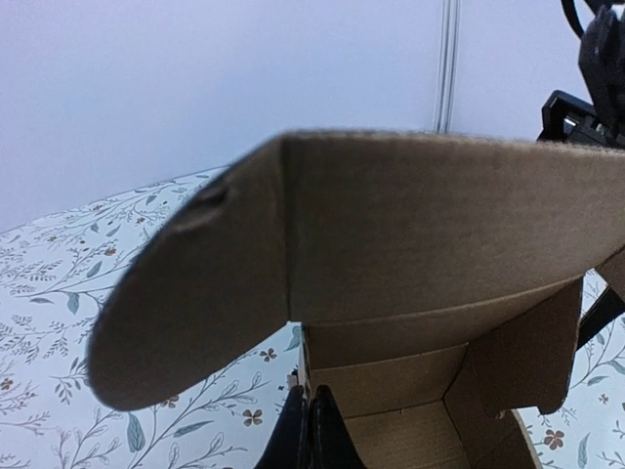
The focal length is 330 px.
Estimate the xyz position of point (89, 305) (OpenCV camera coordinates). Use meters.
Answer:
(-0.221, 0.076, 0.278)

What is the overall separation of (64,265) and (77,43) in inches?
12.49

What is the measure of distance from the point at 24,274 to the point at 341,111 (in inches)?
24.16

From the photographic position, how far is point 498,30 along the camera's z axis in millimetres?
569

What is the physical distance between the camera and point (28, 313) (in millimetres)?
258

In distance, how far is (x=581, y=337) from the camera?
0.095 meters

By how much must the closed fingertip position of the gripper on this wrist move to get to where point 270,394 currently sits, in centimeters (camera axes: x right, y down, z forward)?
(-2.8, 6.3, 12.0)

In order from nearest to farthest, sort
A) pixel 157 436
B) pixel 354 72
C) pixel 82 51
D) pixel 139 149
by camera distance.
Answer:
1. pixel 157 436
2. pixel 82 51
3. pixel 139 149
4. pixel 354 72

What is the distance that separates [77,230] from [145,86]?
238mm

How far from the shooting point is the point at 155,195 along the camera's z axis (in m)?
0.478

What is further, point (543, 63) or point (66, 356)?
point (543, 63)

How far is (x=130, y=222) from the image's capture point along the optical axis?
1.352 feet

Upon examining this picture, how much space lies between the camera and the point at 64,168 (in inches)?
16.58

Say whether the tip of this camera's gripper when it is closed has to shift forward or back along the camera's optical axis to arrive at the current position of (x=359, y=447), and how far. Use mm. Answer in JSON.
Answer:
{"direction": "back", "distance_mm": 26}

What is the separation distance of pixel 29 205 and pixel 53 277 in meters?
0.205

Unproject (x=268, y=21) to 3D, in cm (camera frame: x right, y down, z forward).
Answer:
(-7.0, -34.9, 48.5)

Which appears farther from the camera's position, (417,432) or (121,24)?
(121,24)

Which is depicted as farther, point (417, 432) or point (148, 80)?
point (148, 80)

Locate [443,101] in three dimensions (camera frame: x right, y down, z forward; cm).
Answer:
(34.0, -32.4, 75.6)

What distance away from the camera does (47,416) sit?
17.2 cm

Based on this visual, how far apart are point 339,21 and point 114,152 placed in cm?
46.5

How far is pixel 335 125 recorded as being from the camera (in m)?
0.652

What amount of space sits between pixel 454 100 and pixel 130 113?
731mm

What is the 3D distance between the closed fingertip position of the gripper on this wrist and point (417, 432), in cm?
14.0

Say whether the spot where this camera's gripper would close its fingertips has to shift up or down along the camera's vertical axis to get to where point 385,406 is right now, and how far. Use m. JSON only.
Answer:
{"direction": "down", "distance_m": 0.059}

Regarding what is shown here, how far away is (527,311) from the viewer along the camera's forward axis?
0.373ft

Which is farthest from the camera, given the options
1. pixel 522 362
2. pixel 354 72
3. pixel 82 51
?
pixel 354 72
